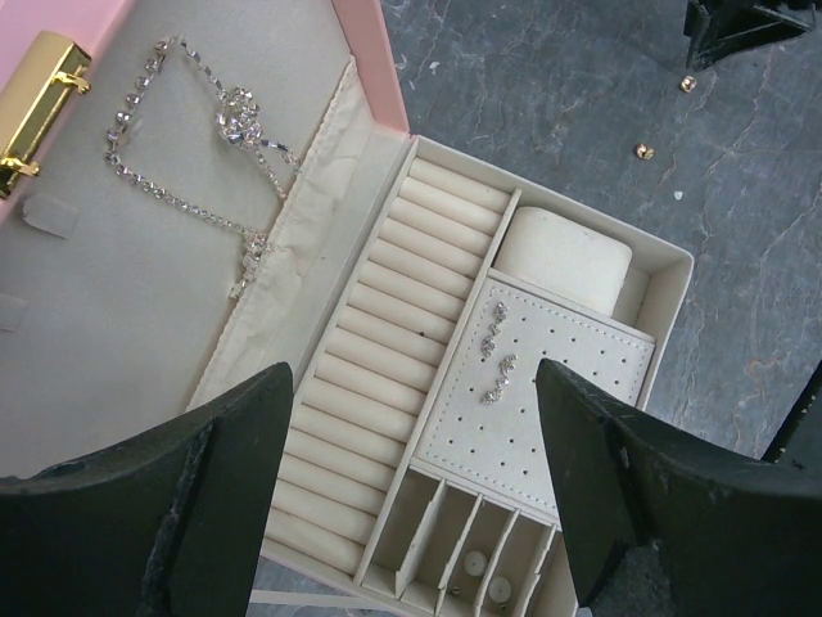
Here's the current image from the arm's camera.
Along the image's horizontal axis, which side of the jaws does the gold clasp @ (53, 67) fall on?
Left
Relative to the pink jewellery box @ (398, 289), tell me if the gold clasp @ (53, 67) is right or left in the image.
Left
With the camera as the reference point, is the pink jewellery box @ (398, 289) closer or farther than the gold clasp @ (53, 67)?
Farther
If the robot picked up the pink jewellery box @ (398, 289) and carried it over to the gold clasp @ (53, 67), would it move up or down in the image?
Up
